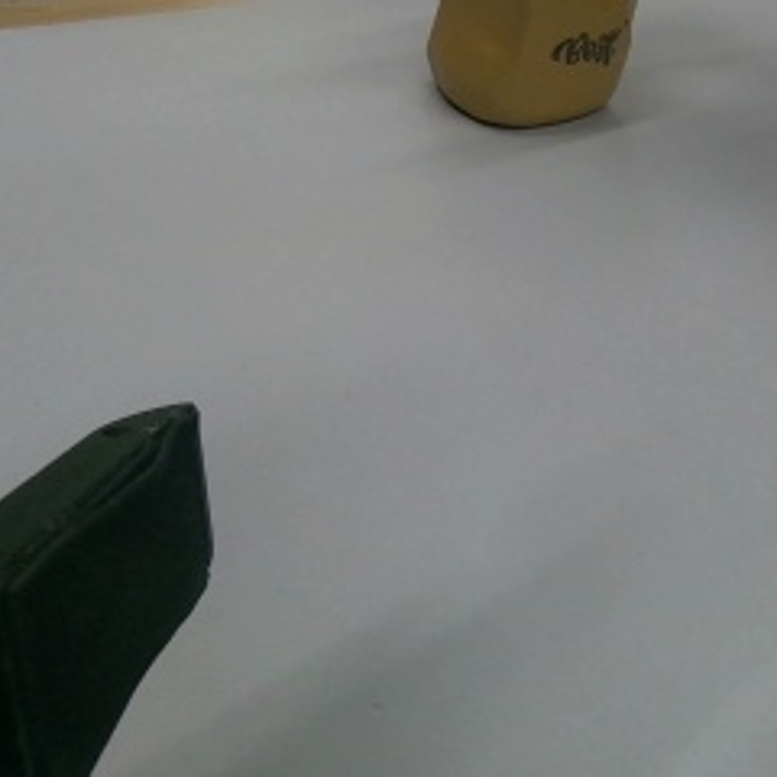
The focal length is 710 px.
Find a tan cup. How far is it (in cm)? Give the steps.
Position in the image: (526, 56)
Opposite edges: (432, 63), (623, 63)
Size in pixels = 623 - 432 = 191 px
Actual size: about 7.9 cm
Depth = focal length * actual size / size in pixels = 710 * 7.9 / 191 = 29.4 cm
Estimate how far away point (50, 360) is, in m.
0.176
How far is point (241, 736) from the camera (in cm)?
12.1
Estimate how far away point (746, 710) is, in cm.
13.4
